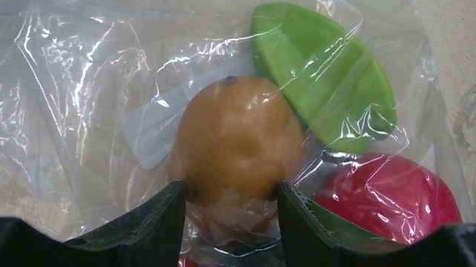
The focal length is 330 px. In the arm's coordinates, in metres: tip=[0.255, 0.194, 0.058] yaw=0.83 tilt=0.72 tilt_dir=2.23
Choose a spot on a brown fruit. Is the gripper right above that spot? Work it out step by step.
Brown fruit: at (238, 143)
Spot straight below the gripper: (231, 184)
Error right in the picture ~ 0.001 m
Error up in the picture ~ 0.021 m
Picture right, in the arm's axes = (cos(yaw), sin(yaw)) = (cos(0.83), sin(0.83)) = (0.675, 0.738)
Picture up, in the arm's axes = (-sin(yaw), cos(yaw)) = (-0.738, 0.675)
Move = error right * picture right + error up * picture up = 0.001 * (0.675, 0.738) + 0.021 * (-0.738, 0.675) = (-0.015, 0.015) m
Target = tip + move = (0.255, 0.194) + (-0.015, 0.015) = (0.240, 0.209) m
Length of the move = sqrt((-0.015)**2 + 0.015**2) = 0.021 m
Lined up (within 0.02 m)? 0.021 >= 0.02, so no
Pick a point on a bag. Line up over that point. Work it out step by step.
Bag: at (87, 19)
Spot straight below the gripper: (231, 184)
Error right in the picture ~ -0.076 m
Error up in the picture ~ 0.085 m
Picture right, in the arm's axes = (cos(yaw), sin(yaw)) = (cos(0.83), sin(0.83)) = (0.675, 0.738)
Picture up, in the arm's axes = (-sin(yaw), cos(yaw)) = (-0.738, 0.675)
Move = error right * picture right + error up * picture up = -0.076 * (0.675, 0.738) + 0.085 * (-0.738, 0.675) = (-0.114, 0.001) m
Target = tip + move = (0.255, 0.194) + (-0.114, 0.001) = (0.141, 0.195) m
Length of the move = sqrt((-0.114)**2 + 0.001**2) = 0.114 m
Lined up to begin with (within 0.02 m)? 0.114 >= 0.02, so no
